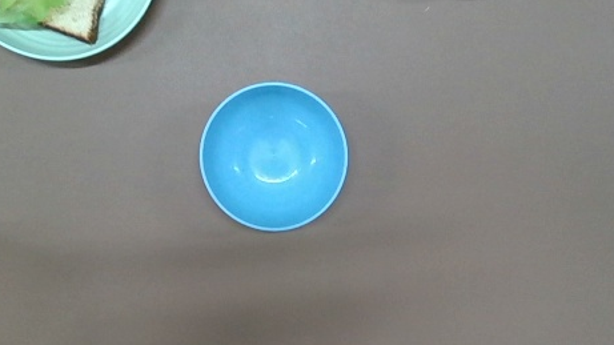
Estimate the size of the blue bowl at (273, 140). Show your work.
Physical span: about 13.5 cm
Opposite edges: (273, 83), (273, 231)
Span in the image = 231 - 83 = 148 px
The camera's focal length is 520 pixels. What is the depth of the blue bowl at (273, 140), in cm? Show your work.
Depth = focal length * physical span / span in the image = 520 * 13.5 / 148 = 47.4 cm
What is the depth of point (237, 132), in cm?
49.0
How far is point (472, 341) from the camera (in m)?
0.577
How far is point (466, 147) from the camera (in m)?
0.527
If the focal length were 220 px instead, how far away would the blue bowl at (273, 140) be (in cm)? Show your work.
Depth = focal length * physical span / span in the image = 220 * 13.5 / 148 = 20.1 cm
